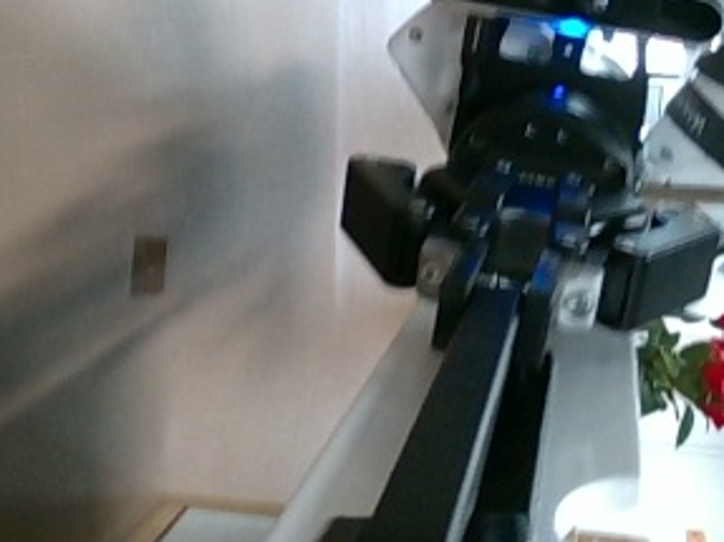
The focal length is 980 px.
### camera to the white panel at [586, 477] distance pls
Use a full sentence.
In this image, the depth of the white panel at [586, 477] is roughly 0.226m.

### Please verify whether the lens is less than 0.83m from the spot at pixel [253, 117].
yes

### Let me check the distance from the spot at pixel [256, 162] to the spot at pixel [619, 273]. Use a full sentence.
In the real scene, the spot at pixel [256, 162] and the spot at pixel [619, 273] are separated by 0.262m, point to point.

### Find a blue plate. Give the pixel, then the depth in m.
I can't tell, because I don't see any blue plate.

